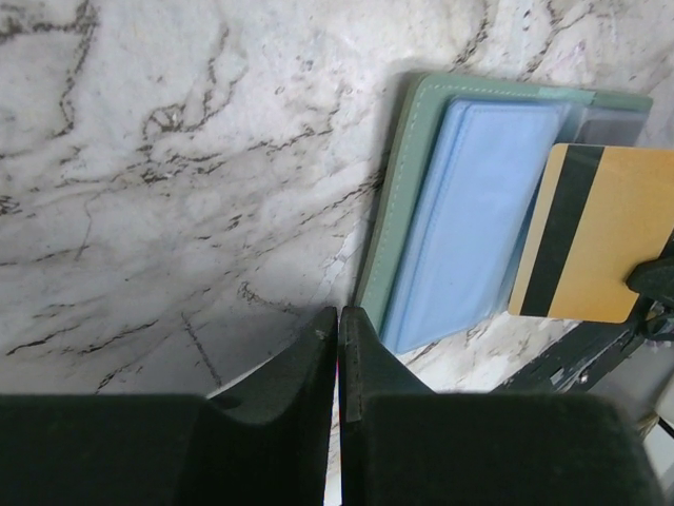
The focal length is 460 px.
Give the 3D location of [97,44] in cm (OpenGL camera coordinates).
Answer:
(-4.2, 3.6, -8.2)

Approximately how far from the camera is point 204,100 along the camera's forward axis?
97mm

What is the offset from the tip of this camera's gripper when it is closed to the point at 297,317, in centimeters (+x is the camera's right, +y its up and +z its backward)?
(-1.3, 0.0, 0.5)

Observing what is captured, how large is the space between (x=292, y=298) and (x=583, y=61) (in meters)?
0.14

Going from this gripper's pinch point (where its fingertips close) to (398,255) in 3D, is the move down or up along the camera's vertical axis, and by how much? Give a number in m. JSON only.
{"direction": "up", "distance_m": 0.019}

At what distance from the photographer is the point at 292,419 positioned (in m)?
0.06

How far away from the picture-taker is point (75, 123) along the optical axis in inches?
3.38

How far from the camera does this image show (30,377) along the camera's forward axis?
0.340 feet

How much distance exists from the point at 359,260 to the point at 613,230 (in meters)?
0.11

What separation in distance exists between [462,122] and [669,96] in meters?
0.17

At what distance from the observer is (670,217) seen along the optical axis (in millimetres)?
169

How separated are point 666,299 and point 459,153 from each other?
0.12 m

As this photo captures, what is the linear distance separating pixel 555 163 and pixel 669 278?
0.07m

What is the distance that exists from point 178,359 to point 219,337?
12 millimetres

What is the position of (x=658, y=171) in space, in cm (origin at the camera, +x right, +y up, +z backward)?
(11.7, 3.0, -15.9)

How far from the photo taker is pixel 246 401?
0.07 meters

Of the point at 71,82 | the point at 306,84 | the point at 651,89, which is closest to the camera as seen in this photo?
the point at 71,82

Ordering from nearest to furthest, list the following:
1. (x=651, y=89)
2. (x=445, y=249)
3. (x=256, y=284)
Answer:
(x=256, y=284) < (x=445, y=249) < (x=651, y=89)

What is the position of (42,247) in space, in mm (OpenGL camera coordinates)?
(-58, 1, -93)

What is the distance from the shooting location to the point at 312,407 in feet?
0.28

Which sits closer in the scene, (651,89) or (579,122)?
(579,122)

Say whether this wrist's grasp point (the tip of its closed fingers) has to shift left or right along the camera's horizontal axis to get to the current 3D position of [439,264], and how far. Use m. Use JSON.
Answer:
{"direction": "right", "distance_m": 0.035}

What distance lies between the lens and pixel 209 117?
0.325 feet

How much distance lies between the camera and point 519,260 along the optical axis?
0.630 ft

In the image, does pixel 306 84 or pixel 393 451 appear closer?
pixel 393 451

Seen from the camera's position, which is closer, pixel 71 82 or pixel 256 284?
pixel 71 82

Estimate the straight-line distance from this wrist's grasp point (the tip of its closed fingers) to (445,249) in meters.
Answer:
0.04
